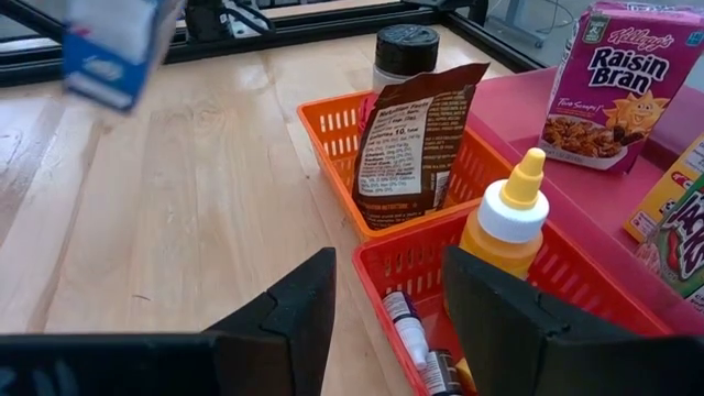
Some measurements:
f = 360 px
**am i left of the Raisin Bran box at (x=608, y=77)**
yes

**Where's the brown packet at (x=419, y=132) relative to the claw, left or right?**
Right!

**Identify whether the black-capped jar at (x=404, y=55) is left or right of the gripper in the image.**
From what I can see, right.

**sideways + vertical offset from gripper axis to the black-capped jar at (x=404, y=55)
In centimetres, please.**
Move the gripper 2.3 cm to the right and 6.2 cm up.

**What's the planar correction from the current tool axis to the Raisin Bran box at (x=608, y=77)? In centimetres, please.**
To line the gripper up with the Raisin Bran box at (x=608, y=77) in its own frame, it should move 17.9 cm to the right and 4.9 cm up.

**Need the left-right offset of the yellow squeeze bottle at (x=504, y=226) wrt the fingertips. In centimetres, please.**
Should be 5.3 cm to the right.

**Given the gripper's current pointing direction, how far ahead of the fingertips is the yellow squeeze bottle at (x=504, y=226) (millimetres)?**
Approximately 40 mm.

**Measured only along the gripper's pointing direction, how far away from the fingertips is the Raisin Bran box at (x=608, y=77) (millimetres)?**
180 mm forward.

